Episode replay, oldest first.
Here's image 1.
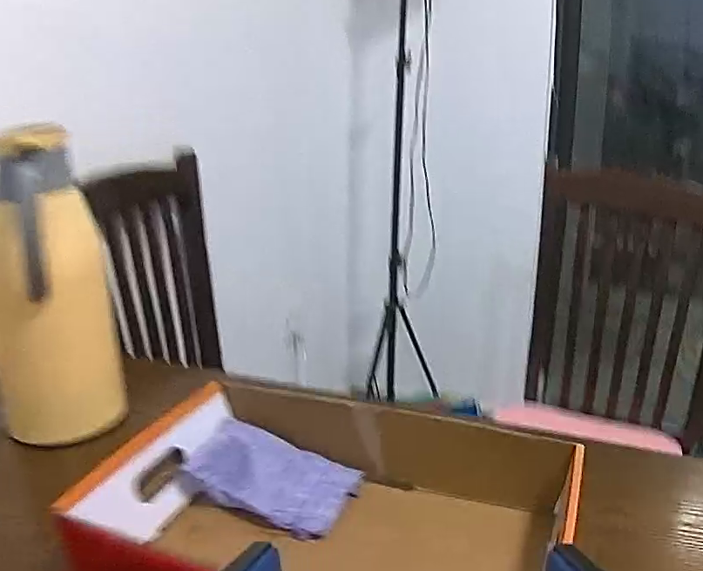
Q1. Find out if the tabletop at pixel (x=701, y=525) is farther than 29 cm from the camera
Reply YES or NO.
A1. YES.

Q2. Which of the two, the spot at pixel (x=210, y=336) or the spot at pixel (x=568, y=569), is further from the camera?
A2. spot at pixel (x=210, y=336)

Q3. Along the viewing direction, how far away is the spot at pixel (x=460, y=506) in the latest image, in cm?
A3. 50

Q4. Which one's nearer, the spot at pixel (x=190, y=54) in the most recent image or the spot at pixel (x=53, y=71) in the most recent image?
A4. spot at pixel (x=53, y=71) in the most recent image

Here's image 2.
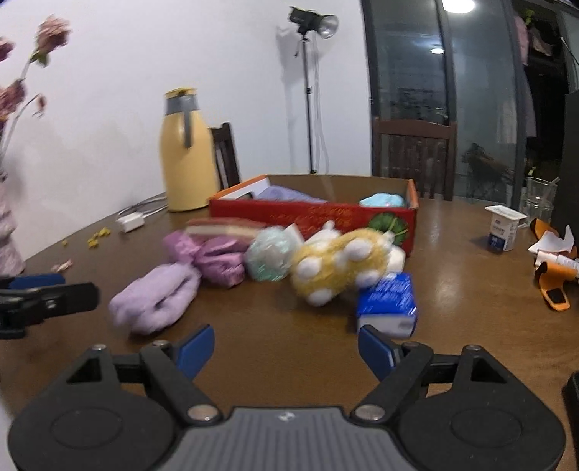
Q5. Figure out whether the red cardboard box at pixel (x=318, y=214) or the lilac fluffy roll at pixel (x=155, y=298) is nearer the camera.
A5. lilac fluffy roll

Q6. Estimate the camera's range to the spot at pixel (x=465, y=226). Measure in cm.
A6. 48

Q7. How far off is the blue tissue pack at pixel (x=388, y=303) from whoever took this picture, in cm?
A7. 24

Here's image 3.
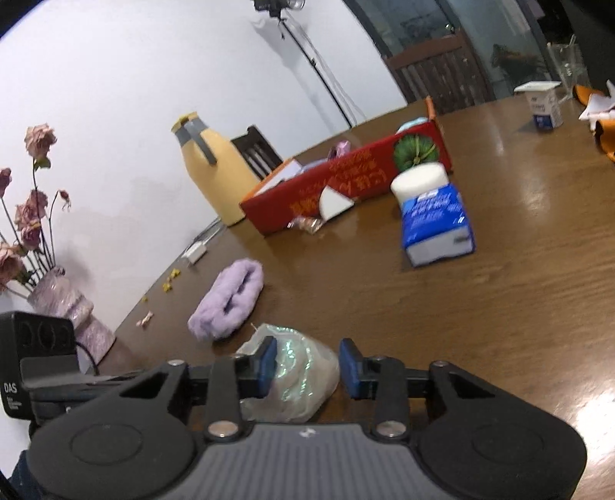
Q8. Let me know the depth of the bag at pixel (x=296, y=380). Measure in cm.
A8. 13

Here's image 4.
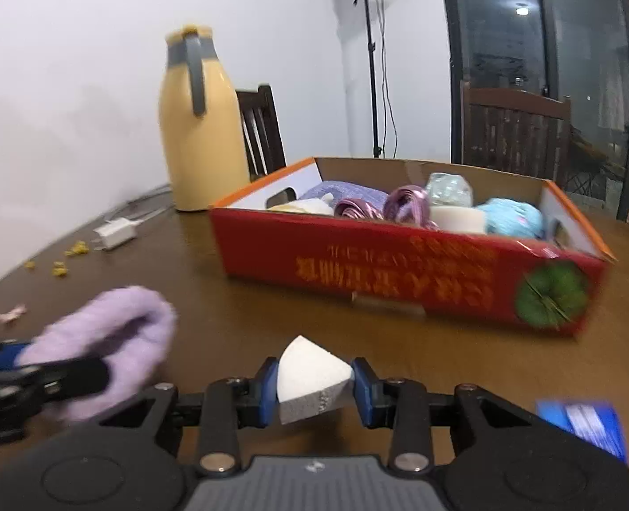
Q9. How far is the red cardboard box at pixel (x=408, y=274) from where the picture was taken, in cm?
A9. 23

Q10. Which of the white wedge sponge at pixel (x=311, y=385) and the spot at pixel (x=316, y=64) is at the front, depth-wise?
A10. white wedge sponge at pixel (x=311, y=385)

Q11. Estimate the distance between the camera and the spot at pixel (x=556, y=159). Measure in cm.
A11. 93

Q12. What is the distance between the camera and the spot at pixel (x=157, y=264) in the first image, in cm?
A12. 119

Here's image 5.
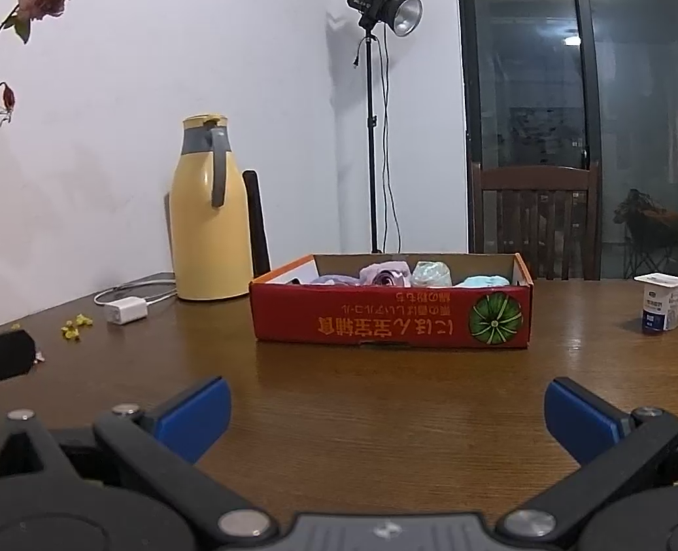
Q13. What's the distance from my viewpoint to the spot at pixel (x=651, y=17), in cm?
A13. 173

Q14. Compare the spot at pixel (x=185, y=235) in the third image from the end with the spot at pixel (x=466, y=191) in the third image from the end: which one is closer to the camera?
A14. spot at pixel (x=466, y=191) in the third image from the end

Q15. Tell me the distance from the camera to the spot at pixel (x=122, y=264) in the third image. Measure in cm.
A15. 71

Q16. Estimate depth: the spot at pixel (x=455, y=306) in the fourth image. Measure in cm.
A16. 22

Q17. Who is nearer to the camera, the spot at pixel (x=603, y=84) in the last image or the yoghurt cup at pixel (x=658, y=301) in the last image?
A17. yoghurt cup at pixel (x=658, y=301) in the last image

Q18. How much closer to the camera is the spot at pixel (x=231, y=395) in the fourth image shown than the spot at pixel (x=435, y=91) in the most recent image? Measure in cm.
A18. 197

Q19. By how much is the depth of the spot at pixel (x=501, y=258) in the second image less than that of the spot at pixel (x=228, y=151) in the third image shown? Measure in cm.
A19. 28

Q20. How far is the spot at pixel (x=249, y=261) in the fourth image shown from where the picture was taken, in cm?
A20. 29

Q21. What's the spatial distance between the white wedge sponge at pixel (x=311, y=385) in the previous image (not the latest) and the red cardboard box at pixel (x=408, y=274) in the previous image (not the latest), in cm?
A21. 13

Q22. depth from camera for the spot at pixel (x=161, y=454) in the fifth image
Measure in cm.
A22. 7

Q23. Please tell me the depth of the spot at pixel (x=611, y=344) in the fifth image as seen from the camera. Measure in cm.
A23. 48

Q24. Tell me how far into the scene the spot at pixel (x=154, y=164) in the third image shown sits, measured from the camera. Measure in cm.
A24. 83

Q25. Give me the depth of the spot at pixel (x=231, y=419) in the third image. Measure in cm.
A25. 6

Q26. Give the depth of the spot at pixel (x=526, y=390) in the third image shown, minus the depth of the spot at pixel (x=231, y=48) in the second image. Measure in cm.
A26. -116

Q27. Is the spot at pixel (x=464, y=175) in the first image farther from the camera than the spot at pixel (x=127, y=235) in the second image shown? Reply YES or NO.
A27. YES.

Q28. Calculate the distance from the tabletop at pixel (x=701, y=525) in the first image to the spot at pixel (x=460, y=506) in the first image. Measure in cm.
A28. 21

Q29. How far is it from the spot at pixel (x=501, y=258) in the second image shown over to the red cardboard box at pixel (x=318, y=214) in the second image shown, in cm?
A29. 30

